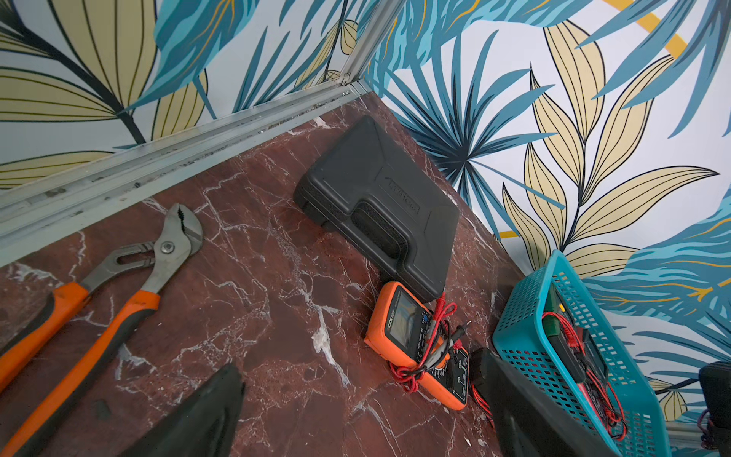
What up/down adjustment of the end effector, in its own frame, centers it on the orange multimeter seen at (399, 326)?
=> Down: 6 in.
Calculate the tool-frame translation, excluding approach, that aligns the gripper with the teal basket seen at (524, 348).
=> Right: 10 in, down: 10 in.
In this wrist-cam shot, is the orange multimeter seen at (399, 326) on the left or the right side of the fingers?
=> Right.
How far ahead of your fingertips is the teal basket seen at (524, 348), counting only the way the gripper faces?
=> 8 in.
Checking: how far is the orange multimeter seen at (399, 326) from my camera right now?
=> 12 in.
